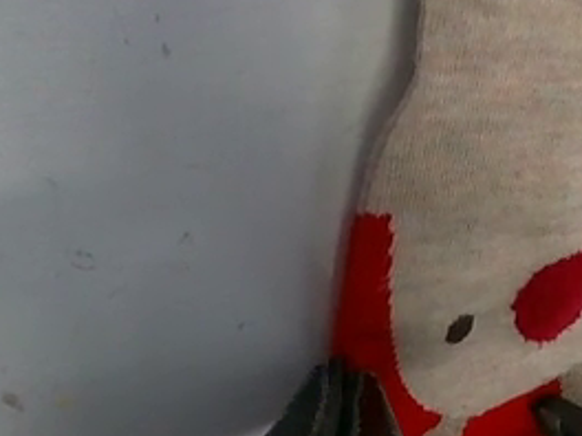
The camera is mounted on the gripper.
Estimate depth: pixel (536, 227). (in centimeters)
It's 14.8 cm away.
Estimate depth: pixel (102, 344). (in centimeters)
It's 13.1 cm away.
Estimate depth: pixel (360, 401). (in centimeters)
It's 12.3 cm away.
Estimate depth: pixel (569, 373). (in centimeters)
It's 17.6 cm away.
